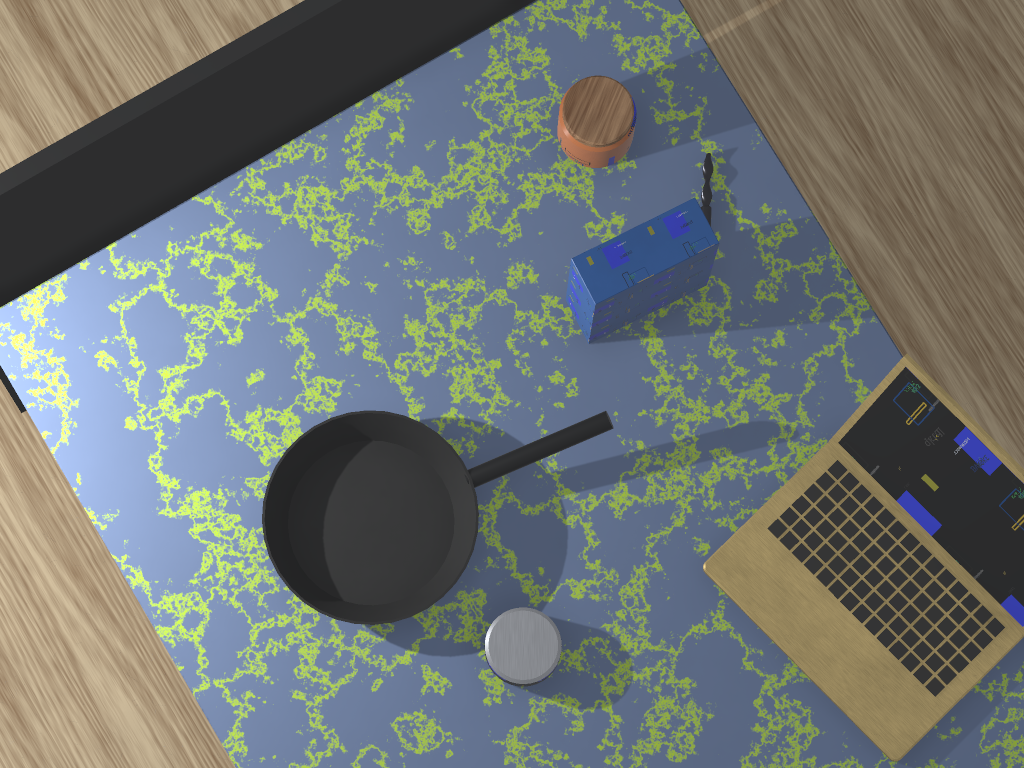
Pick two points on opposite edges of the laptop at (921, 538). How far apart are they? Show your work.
True size: about 34.3 cm
Endpoints: (796, 664), (1007, 453)
Size in pixels = sqrt((1007 - 796)^2 + (664 - 453)^2) = 298 px
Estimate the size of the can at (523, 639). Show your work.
True size: about 8.7 cm
Endpoints: (523, 607), (523, 686)
Size in pixels = 686 - 607 = 79 px
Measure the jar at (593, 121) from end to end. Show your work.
True size: about 8.3 cm
Endpoints: (559, 117), (634, 126)
Size in pixels = sqrt((634 - 559)^2 + (126 - 117)^2) = 76 px
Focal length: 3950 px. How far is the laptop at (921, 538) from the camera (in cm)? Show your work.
Distance from the camera = focal length * true size / size in pixels = 3950 * 34.3 / 298 = 454.6 cm
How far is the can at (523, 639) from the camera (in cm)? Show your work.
Distance from the camera = focal length * true size / size in pixels = 3950 * 8.7 / 79 = 435.0 cm
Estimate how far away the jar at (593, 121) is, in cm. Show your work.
Distance from the camera = focal length * true size / size in pixels = 3950 * 8.3 / 76 = 431.4 cm
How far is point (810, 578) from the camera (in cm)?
439.7
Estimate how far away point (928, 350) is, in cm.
508.2
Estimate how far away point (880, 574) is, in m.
4.40
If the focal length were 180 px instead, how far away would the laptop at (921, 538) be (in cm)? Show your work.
Distance from the camera = focal length * true size / size in pixels = 180 * 34.3 / 298 = 20.7 cm
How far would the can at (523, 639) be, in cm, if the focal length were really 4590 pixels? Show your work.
Distance from the camera = focal length * true size / size in pixels = 4590 * 8.7 / 79 = 505.5 cm
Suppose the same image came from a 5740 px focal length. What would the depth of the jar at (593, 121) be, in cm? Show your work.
Distance from the camera = focal length * true size / size in pixels = 5740 * 8.3 / 76 = 626.9 cm
